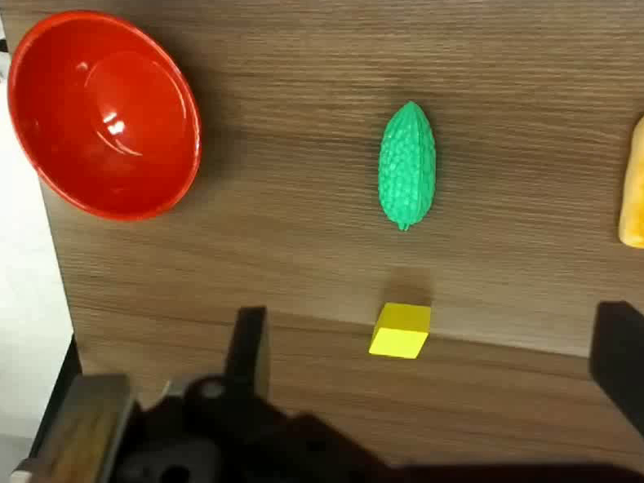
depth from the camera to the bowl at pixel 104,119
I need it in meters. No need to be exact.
0.51 meters

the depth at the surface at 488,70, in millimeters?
420 millimeters

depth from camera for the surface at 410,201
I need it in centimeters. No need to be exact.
43 centimeters

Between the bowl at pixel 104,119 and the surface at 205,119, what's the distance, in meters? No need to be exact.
0.09 meters

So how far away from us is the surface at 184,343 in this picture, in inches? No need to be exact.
24 inches

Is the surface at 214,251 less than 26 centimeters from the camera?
no

